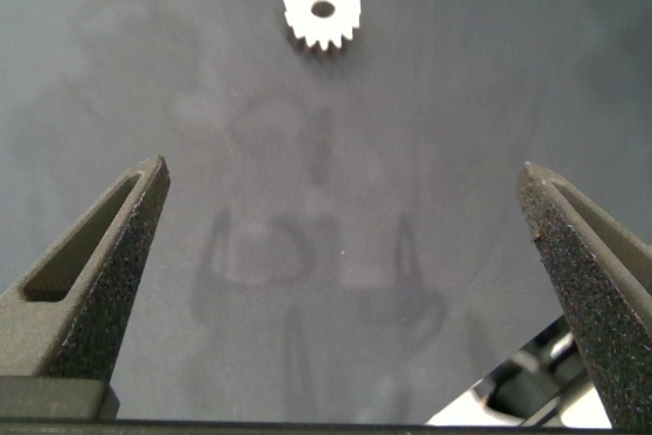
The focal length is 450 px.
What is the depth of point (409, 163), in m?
0.271
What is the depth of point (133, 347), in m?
0.253
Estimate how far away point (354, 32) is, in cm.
27.2
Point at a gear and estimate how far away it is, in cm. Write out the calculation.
Location: (322, 2)
Opposite edges: (286, 8), (359, 8)
Size in pixels = 359 - 286 = 73 px
Real size ~ 4.1 cm
Depth = focal length * real size / size in pixels = 450 * 4.1 / 73 = 25.3 cm
